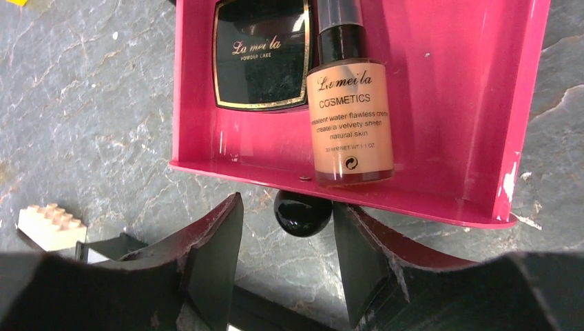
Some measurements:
**In this image, which is closer: the surface at x=224, y=92 or the surface at x=103, y=69?
a: the surface at x=224, y=92
b: the surface at x=103, y=69**
a

**Can you measure the surface at x=135, y=71 to the surface at x=536, y=141?
a: 134.6 cm
b: 62.3 cm
c: 13.3 cm
d: 28.8 cm**
d

**Taking depth into account, what's the distance between the surface at x=103, y=69 and the surface at x=29, y=212?
a: 16.2 cm
b: 27.3 cm
c: 9.7 cm**
a

**Give me the difference in range between the surface at x=255, y=53 and the surface at x=536, y=141, the first being farther.
a: 3.2 cm
b: 1.6 cm**
a

**Camera-to-surface at x=289, y=270 range?
a: 9.6 cm
b: 36.7 cm
c: 18.8 cm**
c

**distance camera the surface at x=29, y=212
a: 19.0 cm
b: 29.7 cm**
b

